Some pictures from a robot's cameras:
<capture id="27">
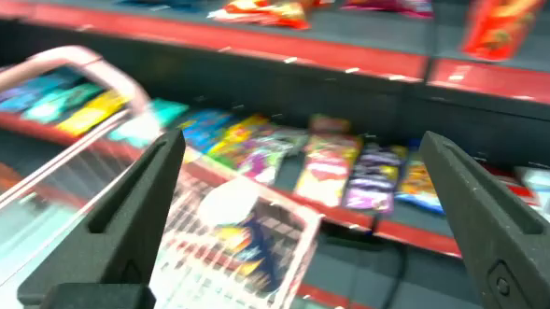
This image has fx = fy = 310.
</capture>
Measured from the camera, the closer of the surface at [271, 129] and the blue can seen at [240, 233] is the blue can seen at [240, 233].
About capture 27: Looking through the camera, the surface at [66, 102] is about 104cm away.
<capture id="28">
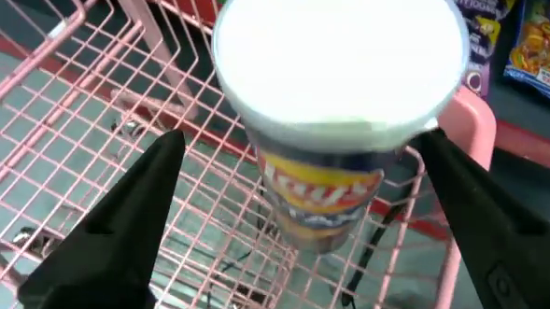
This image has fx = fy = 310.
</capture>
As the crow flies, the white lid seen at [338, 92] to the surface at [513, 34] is 59cm.
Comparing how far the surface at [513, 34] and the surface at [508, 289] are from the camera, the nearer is the surface at [508, 289].
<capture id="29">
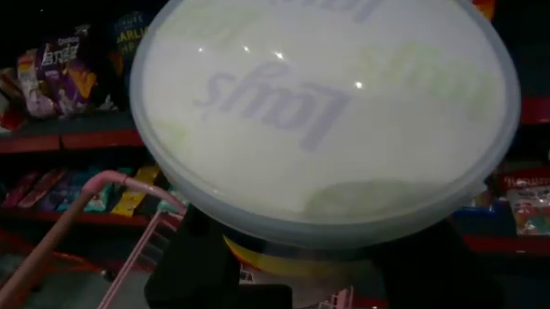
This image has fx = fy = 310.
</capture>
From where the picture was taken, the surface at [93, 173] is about 129cm away.
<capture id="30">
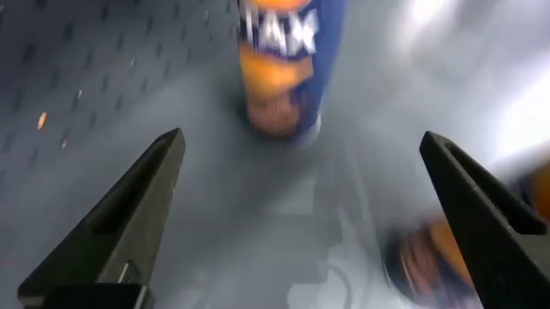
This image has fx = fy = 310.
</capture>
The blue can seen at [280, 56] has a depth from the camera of 17cm.
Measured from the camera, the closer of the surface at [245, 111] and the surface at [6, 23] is the surface at [6, 23].
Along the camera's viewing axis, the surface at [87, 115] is 25cm out.
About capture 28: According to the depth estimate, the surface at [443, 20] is 9cm from the camera.
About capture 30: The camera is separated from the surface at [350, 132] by 25cm.
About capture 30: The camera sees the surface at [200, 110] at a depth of 27cm.
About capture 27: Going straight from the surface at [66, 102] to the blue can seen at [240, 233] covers 95cm.
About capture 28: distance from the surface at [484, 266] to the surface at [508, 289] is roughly 1cm
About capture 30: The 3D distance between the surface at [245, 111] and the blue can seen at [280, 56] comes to 10cm.
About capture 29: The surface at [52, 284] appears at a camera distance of 160cm.
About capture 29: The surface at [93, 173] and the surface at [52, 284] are 78cm apart.
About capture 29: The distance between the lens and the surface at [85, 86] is 81cm.
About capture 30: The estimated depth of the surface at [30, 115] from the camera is 22cm.
